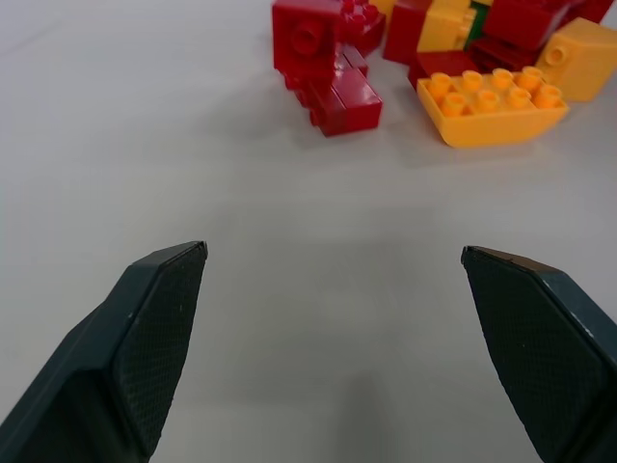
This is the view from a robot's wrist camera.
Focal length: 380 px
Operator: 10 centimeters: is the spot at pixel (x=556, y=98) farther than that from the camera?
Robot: Yes.
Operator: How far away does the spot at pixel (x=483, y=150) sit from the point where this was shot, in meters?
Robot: 0.19
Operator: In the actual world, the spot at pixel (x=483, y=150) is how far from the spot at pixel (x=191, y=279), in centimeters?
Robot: 16
